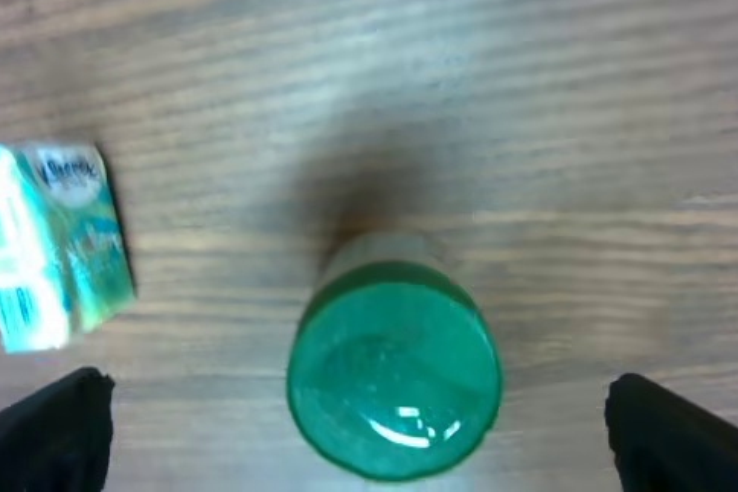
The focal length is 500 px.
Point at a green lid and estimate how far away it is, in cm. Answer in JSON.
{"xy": [395, 372], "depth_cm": 13.2}
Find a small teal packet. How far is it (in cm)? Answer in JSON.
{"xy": [35, 185], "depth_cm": 17.8}
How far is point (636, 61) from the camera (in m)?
0.213
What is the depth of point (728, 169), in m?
0.219
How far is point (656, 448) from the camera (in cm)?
8.0
